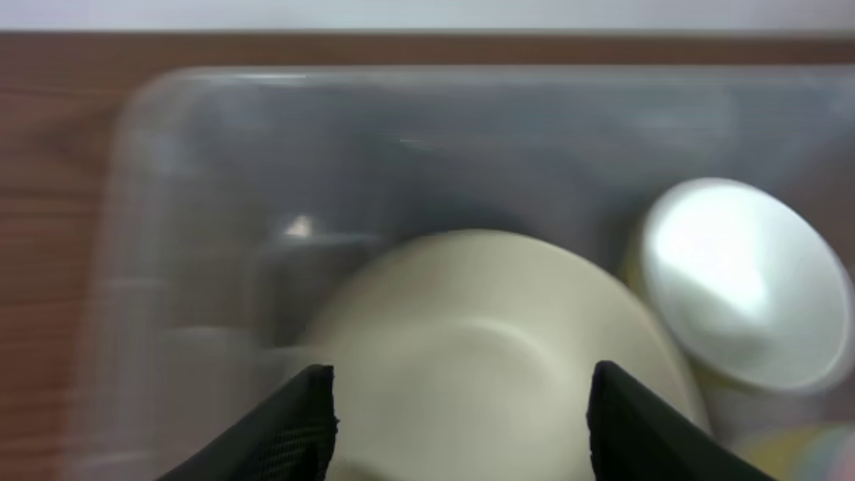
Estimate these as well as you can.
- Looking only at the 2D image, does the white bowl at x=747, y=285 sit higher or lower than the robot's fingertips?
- Higher
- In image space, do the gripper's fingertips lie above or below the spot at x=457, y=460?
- Above
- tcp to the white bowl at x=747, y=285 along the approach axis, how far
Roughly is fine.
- 15 cm
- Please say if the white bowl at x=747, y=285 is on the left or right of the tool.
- Right
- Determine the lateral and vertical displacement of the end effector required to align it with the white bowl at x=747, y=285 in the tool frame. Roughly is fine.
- 17 cm right, then 8 cm down
